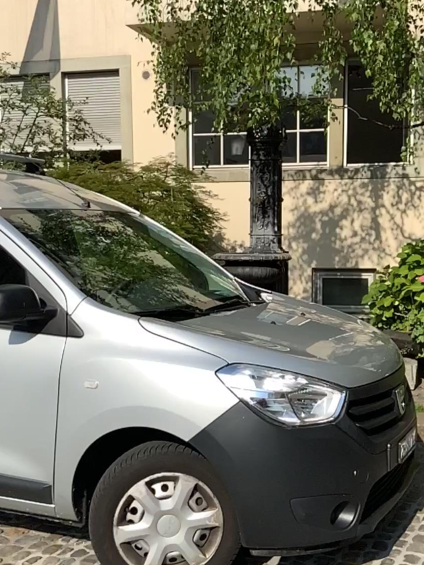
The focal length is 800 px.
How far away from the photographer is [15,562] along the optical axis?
135 inches

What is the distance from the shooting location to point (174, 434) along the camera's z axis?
10.1 ft

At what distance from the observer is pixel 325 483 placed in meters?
2.97

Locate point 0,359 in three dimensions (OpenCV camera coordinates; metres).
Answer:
(-0.88, 0.32, 3.41)

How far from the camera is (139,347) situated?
3.20 meters

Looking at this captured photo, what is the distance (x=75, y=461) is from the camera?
126 inches

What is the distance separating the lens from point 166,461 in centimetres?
309

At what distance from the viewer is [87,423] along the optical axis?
3195 millimetres

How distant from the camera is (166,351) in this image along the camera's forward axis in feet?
10.3

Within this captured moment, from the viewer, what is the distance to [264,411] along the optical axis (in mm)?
2908
